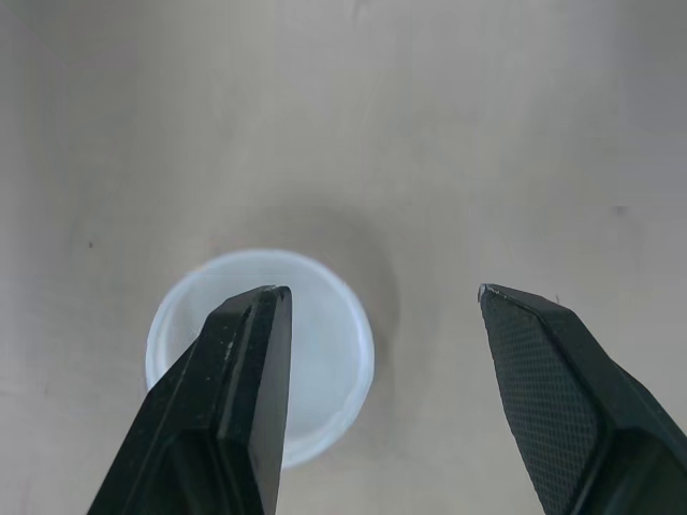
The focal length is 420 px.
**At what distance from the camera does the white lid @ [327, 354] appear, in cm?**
12.9 cm or so.

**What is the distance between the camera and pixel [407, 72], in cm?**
It's 13.2 cm away.

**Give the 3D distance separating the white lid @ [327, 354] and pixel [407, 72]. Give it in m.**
They're about 0.092 m apart.

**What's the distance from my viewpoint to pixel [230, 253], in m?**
It's 0.132 m away.

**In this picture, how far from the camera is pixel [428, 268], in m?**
About 0.135 m.

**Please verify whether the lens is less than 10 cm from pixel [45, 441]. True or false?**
False

